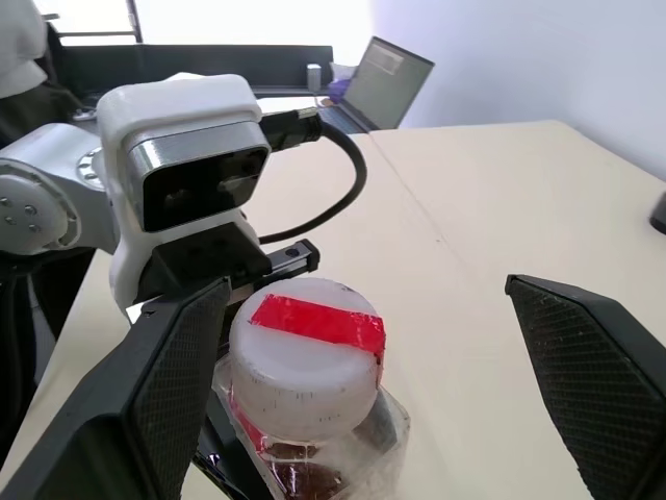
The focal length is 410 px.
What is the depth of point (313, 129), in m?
0.16
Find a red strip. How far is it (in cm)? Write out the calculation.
Position in the image: (289, 315)
Edge pixels: (261, 303), (384, 342)
Size in pixels = √((384 − 261)² + (342 − 303)²) = 129 px
True size ≈ 3.2 cm
Distance = focal length × true size / size in pixels = 410 × 3.2 / 129 = 10.2 cm
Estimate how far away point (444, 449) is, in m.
0.29
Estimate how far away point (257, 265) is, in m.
0.16
